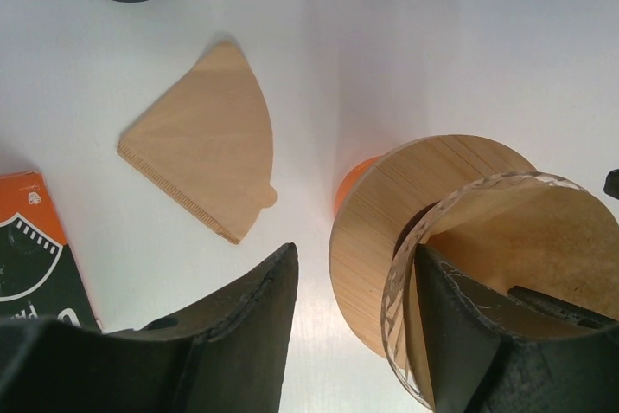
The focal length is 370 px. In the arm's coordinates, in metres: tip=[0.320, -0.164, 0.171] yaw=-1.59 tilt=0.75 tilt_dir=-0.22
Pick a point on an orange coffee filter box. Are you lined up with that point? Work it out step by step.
Orange coffee filter box: at (38, 289)
Spot straight below the gripper: (347, 237)
Gap right in the picture ~ -0.190 m
Gap up in the picture ~ -0.048 m
Picture right, in the arm's axes = (cos(yaw), sin(yaw)) = (cos(-1.59), sin(-1.59)) = (-0.019, -1.000)
Picture up, in the arm's axes = (-sin(yaw), cos(yaw)) = (1.000, -0.019)
Move = gap right * picture right + gap up * picture up = -0.190 * (-0.019, -1.000) + (-0.048) * (1.000, -0.019) = (-0.044, 0.191) m
Goal = tip + move = (0.320, -0.164) + (-0.044, 0.191) = (0.276, 0.027) m
Distance to move = sqrt((-0.044)**2 + 0.191**2) = 0.196 m
Lined up (within 0.02 m)? 0.196 >= 0.02, so no
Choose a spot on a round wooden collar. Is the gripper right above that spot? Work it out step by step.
Round wooden collar: at (427, 168)
Spot straight below the gripper: (347, 237)
Gap right in the picture ~ 0.037 m
Gap up in the picture ~ 0.032 m
Picture right, in the arm's axes = (cos(yaw), sin(yaw)) = (cos(-1.59), sin(-1.59)) = (-0.019, -1.000)
Picture up, in the arm's axes = (-sin(yaw), cos(yaw)) = (1.000, -0.019)
Move = gap right * picture right + gap up * picture up = 0.037 * (-0.019, -1.000) + 0.032 * (1.000, -0.019) = (0.031, -0.038) m
Goal = tip + move = (0.320, -0.164) + (0.031, -0.038) = (0.351, -0.202) m
Distance to move = sqrt(0.031**2 + (-0.038)**2) = 0.049 m
Lined up (within 0.02 m)? 0.049 >= 0.02, so no
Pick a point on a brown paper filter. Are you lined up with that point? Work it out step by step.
Brown paper filter: at (196, 144)
Spot straight below the gripper: (347, 237)
Gap right in the picture ~ -0.096 m
Gap up in the picture ~ 0.046 m
Picture right, in the arm's axes = (cos(yaw), sin(yaw)) = (cos(-1.59), sin(-1.59)) = (-0.019, -1.000)
Picture up, in the arm's axes = (-sin(yaw), cos(yaw)) = (1.000, -0.019)
Move = gap right * picture right + gap up * picture up = -0.096 * (-0.019, -1.000) + 0.046 * (1.000, -0.019) = (0.048, 0.095) m
Goal = tip + move = (0.320, -0.164) + (0.048, 0.095) = (0.368, -0.069) m
Distance to move = sqrt(0.048**2 + 0.095**2) = 0.106 m
Lined up (within 0.02 m)? 0.106 >= 0.02, so no
